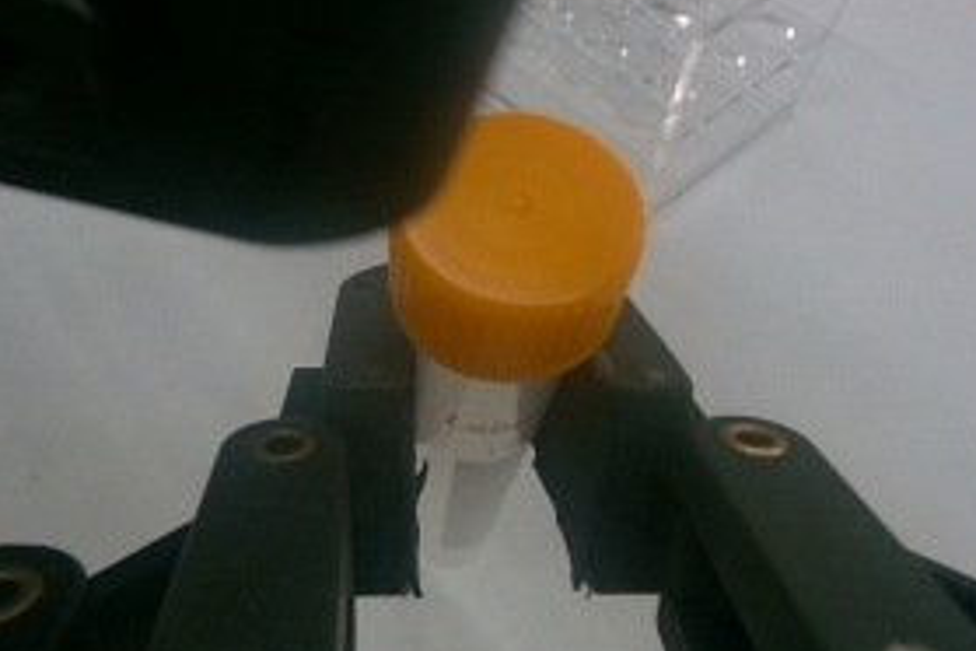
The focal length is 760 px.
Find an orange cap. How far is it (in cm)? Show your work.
Location: (515, 257)
Edges: (440, 363), (601, 146)
Apparent span = √((601 - 440)² + (363 - 146)²) = 270 px
Physical span ≈ 2.5 cm
Distance from the camera = focal length · physical span / apparent span = 760 · 2.5 / 270 = 7.0 cm
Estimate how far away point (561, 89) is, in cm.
24.6
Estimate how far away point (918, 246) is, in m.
0.23
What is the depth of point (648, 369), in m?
0.08
